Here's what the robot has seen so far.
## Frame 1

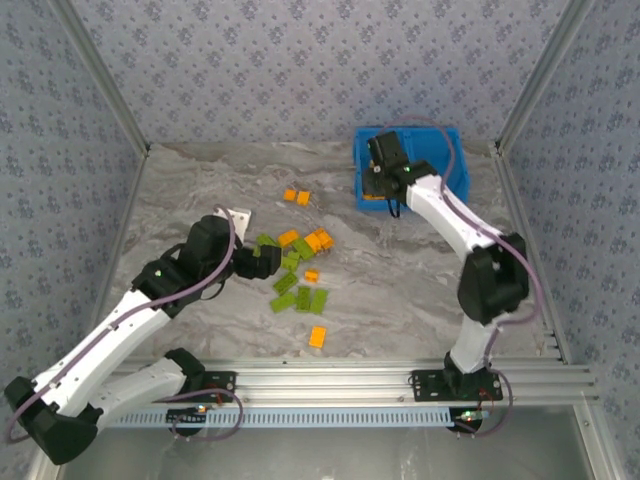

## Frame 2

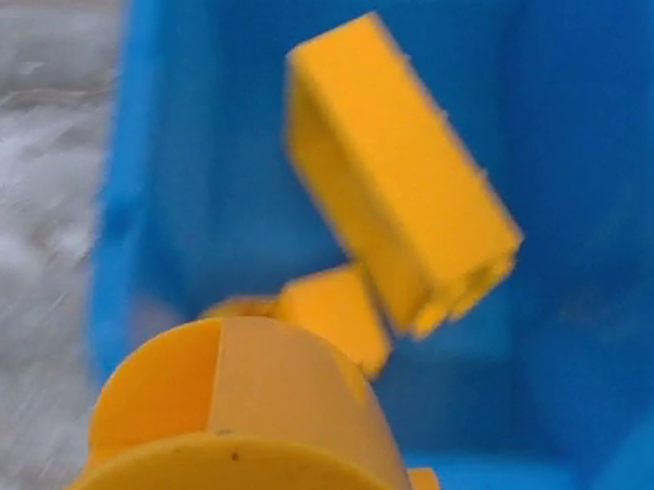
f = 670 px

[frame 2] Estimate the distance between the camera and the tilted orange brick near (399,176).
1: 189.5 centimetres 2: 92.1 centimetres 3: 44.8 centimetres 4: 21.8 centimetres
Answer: 4
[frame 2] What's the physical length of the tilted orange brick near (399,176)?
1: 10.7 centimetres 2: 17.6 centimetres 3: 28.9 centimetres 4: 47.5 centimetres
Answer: 1
